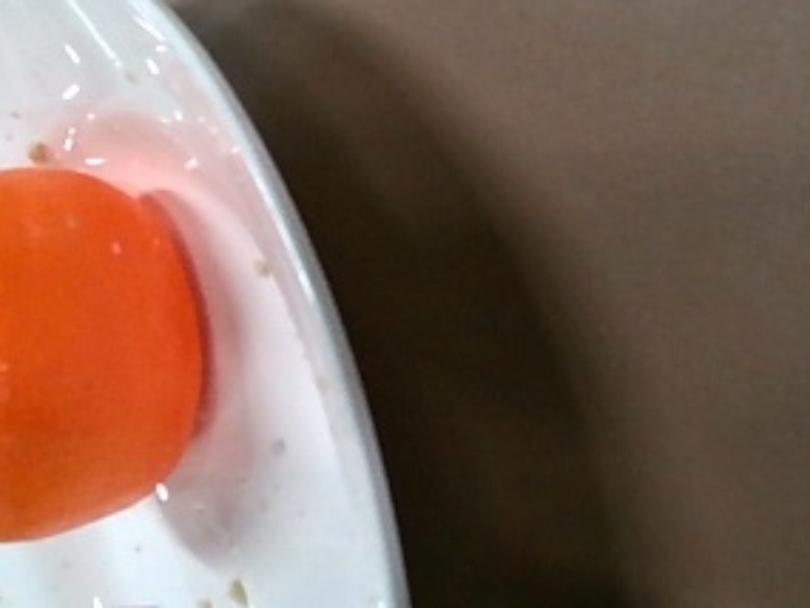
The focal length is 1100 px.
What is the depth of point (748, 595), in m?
0.137
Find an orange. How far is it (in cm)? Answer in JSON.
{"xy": [29, 353], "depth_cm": 20.0}
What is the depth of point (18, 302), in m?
0.202
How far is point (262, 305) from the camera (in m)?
0.208
